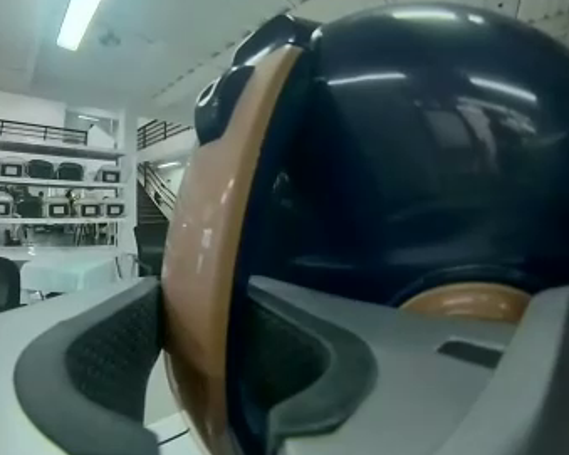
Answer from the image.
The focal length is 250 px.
So how far away from us is the spot at pixel (5,101) in this picture? In centimeters, please. A rough figure will do. Write numbers in words.
=> three hundred fifty-seven centimetres
Next: depth of the spot at pixel (126,219) minus depth of the spot at pixel (192,52). In centimeters, please. A rough figure will do. Write numbers in words.
=> fifty-two centimetres
Q: distance between the spot at pixel (5,101) and the spot at pixel (192,52)? In centimeters, please. A rough figure will do. Write numbers in words.
=> six hundred eighty-eight centimetres
What depth does the camera see the spot at pixel (5,172) at? In centimeters, please. A rough figure will do. Write numbers in words.
=> one hundred forty-six centimetres
How far away does the spot at pixel (235,4) sit from the point where this was shot? In centimeters, please. A rough figure will do. Write numbers in words.
=> one hundred sixty-two centimetres
